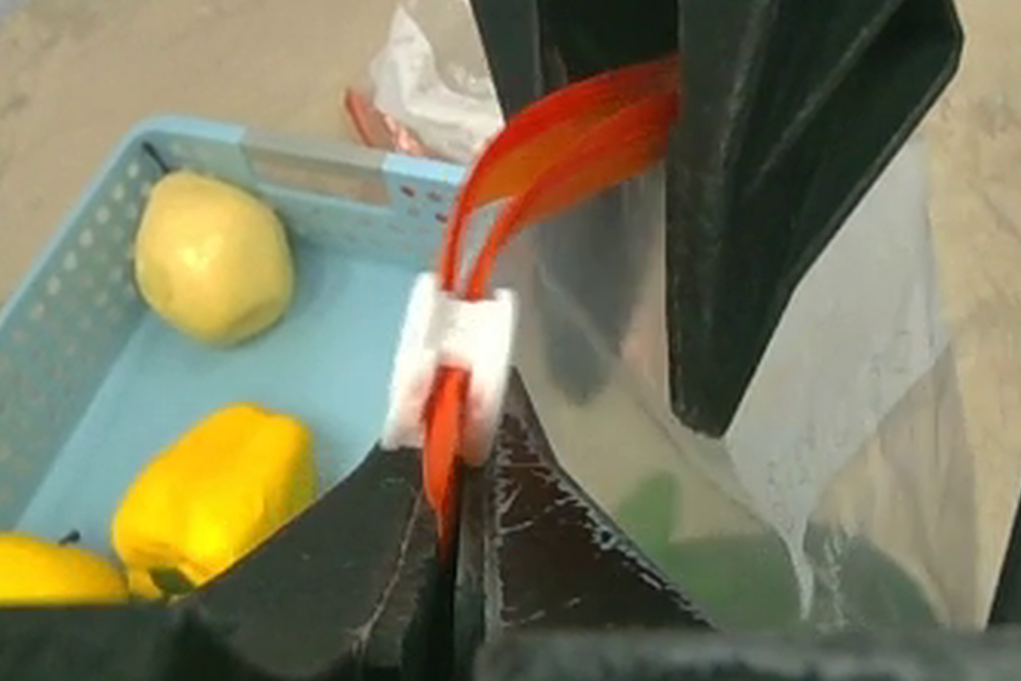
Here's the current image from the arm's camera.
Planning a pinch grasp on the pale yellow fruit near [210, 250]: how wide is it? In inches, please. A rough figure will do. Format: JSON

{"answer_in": 3}

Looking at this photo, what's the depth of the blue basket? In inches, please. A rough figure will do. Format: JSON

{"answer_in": 23}

